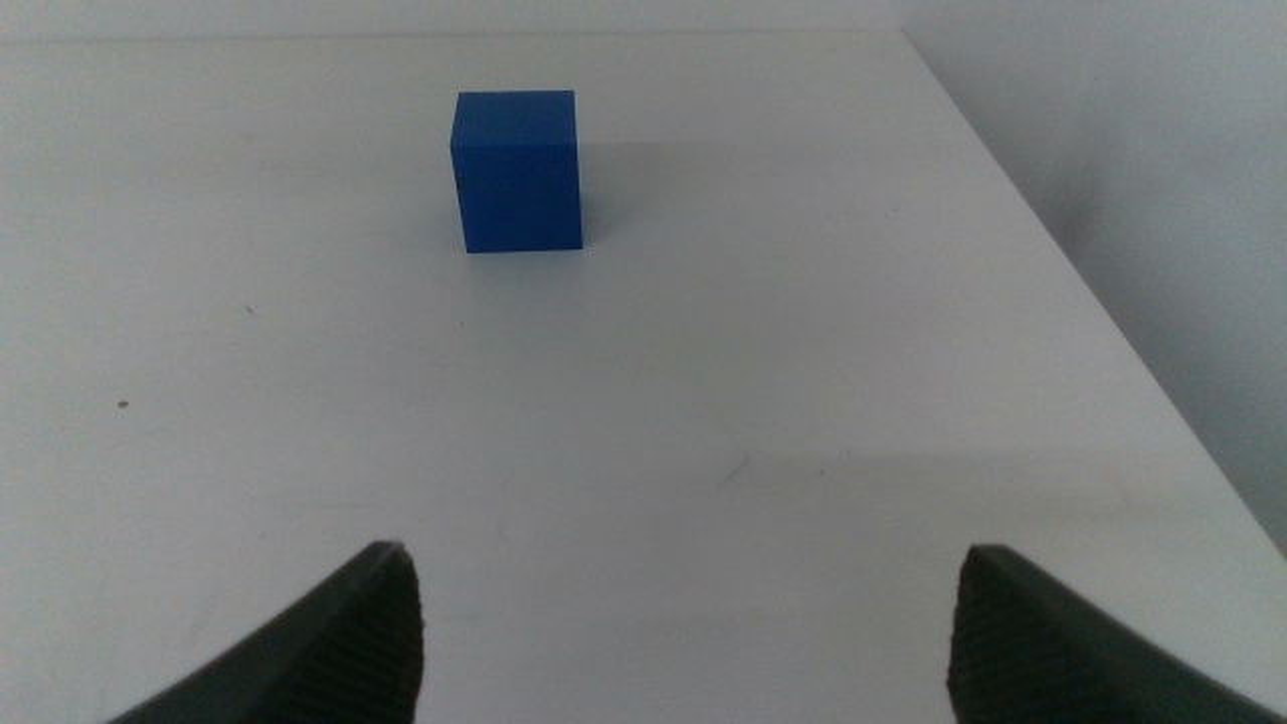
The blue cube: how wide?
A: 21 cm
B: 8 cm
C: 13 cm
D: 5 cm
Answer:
D
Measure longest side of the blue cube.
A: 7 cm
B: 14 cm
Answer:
A
